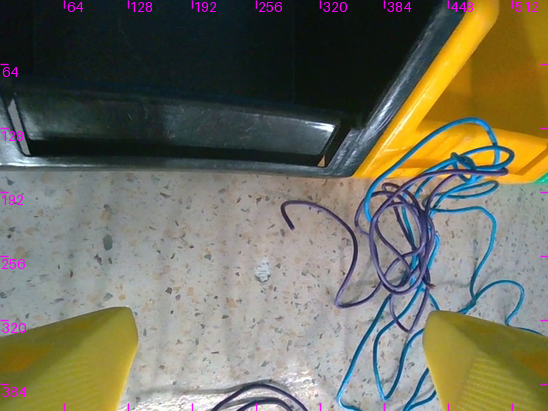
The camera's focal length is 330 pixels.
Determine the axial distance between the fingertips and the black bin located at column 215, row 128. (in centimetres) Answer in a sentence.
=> The black bin located at column 215, row 128 is 3.1 cm ahead.
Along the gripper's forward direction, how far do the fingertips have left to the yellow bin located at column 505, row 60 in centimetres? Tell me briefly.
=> Roughly 13.2 cm ahead of the tips.
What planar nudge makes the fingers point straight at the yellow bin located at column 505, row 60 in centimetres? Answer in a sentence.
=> Move 12.4 cm to the right and 6.1 cm up.
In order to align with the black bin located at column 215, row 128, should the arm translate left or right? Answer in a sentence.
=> I'm going with left.
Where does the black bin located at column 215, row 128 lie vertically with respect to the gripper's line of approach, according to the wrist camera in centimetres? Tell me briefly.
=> Target offset 4.8 cm up.
